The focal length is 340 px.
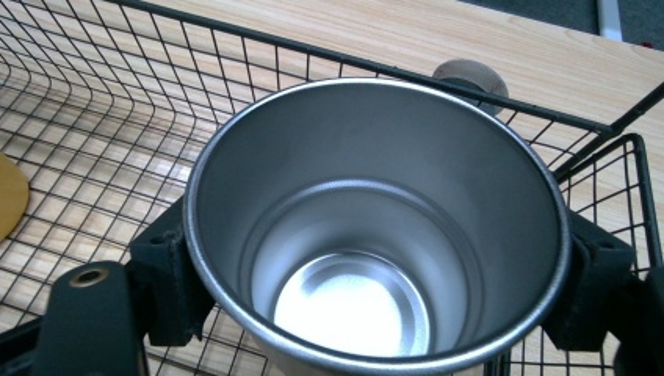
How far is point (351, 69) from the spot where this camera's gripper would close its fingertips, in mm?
135

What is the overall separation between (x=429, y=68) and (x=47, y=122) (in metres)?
0.229

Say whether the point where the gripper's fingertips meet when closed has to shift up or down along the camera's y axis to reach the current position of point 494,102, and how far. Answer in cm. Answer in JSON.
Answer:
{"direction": "up", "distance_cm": 3.8}

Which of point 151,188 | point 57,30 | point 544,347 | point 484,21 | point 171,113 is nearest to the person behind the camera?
point 544,347

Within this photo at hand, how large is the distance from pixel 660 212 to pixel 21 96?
36.6 cm

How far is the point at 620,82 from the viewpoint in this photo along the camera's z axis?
0.230 metres

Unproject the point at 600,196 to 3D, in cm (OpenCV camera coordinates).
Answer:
(15.1, 0.5, 18.9)

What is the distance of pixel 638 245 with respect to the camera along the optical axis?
7.00 inches

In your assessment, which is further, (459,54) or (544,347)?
(459,54)

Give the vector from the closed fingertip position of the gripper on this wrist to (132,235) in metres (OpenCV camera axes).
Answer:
(-0.104, 0.016, 0.049)

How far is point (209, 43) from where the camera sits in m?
0.220

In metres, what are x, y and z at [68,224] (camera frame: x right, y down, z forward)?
(-0.126, 0.018, 0.162)

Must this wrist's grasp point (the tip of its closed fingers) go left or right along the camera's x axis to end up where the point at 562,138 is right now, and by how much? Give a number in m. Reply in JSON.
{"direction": "right", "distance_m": 0.132}

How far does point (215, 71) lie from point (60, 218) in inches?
4.56

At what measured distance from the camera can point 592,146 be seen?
0.438ft

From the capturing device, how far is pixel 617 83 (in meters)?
0.229

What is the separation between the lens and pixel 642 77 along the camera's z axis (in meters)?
0.233

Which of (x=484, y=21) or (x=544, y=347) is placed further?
(x=484, y=21)

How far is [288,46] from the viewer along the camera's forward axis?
0.129 metres

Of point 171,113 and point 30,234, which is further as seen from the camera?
point 171,113

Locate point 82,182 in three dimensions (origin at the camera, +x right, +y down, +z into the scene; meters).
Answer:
(-0.127, -0.003, 0.171)

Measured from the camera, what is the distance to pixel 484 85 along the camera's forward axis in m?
0.220

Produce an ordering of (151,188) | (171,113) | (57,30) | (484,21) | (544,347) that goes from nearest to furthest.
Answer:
(544,347)
(151,188)
(171,113)
(57,30)
(484,21)

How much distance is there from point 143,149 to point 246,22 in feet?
0.376

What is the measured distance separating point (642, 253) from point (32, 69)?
14.10 inches

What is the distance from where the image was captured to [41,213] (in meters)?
0.164

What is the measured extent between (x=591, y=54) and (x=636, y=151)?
17.7cm
